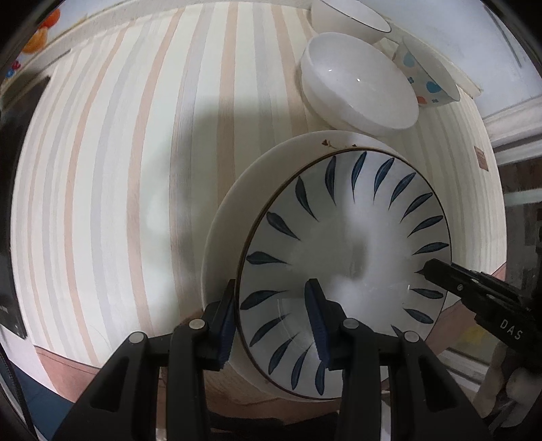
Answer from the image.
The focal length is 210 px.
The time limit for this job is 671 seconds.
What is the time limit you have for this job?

671 seconds

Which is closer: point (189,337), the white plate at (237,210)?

Should be point (189,337).

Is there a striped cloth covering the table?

Yes, there is.

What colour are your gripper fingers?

Your gripper fingers are black.

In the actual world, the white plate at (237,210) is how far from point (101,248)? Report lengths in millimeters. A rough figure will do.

roughly 132 mm

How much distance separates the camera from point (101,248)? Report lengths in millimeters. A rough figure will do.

Somewhere near 131 mm.

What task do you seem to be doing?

Handling dishes on a table

